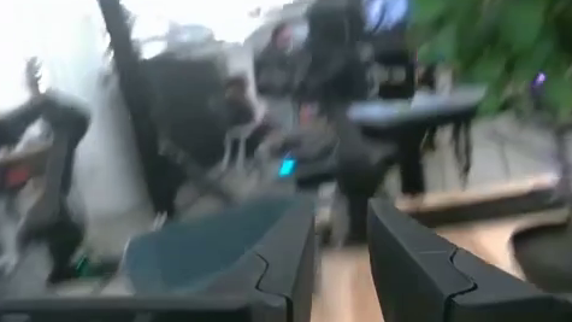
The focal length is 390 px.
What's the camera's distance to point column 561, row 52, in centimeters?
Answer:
27.6 cm
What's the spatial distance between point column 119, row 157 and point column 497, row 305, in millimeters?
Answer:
4711 mm
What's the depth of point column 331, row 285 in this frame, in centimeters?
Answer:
59.4 cm
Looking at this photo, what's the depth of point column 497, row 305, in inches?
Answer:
2.0 in
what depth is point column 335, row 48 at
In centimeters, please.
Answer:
42.7 cm
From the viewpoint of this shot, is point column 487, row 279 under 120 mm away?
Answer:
yes
